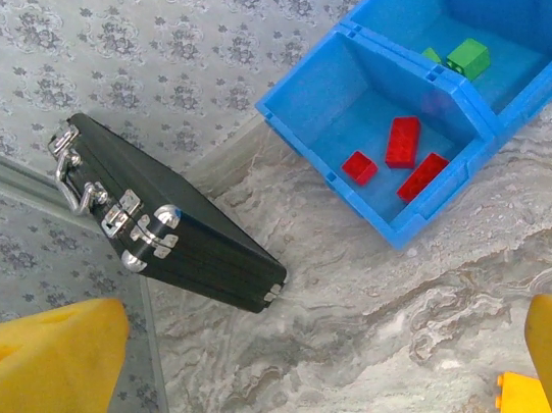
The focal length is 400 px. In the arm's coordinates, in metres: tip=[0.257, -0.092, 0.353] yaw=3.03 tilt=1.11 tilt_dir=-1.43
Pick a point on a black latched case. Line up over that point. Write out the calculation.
Black latched case: pixel (168, 235)
Where the gripper would land: (502, 408)
Gap right in the image ≈ -0.212 m
Gap up in the image ≈ 0.120 m
Image right, in the arm's axes = (cos(yaw), sin(yaw)) = (cos(3.03), sin(3.03)) = (-0.994, 0.111)
Image up, in the arm's axes = (-sin(yaw), cos(yaw)) = (-0.111, -0.994)
Move = gap right * image right + gap up * image up = -0.212 * (-0.994, 0.111) + 0.120 * (-0.111, -0.994) = (0.197, -0.143) m
New position = tip + move = (0.257, -0.092) + (0.197, -0.143) = (0.454, -0.235) m
Distance to move = sqrt(0.197^2 + (-0.143)^2) = 0.243 m
Lined up already (within 0.02 m)? 0.243 >= 0.02, so no
